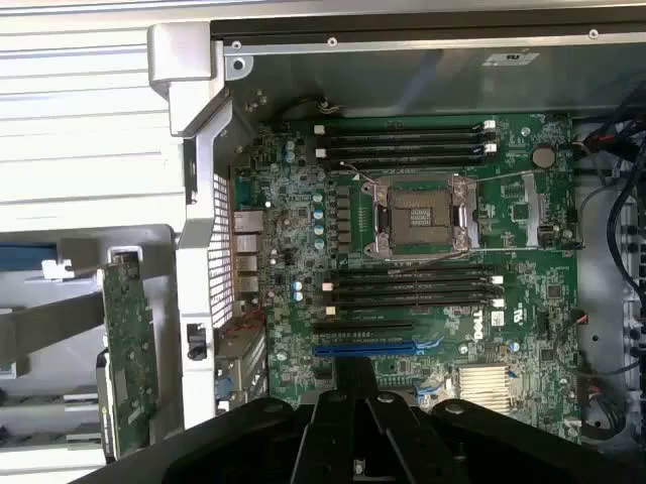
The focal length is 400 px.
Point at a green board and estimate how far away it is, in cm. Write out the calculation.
Location: (539, 276)
Endpoints: (259, 283), (575, 276)
Span in the image = sqrt((575 - 259)^2 + (283 - 276)^2) = 316 px
Actual span ≈ 28.4 cm
Distance from the camera = focal length * actual span / span in the image = 400 * 28.4 / 316 = 35.9 cm
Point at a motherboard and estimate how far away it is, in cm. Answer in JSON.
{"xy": [407, 242], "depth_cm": 35.5}
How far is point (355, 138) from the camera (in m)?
0.353
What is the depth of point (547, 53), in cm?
23.0
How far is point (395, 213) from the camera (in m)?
0.354
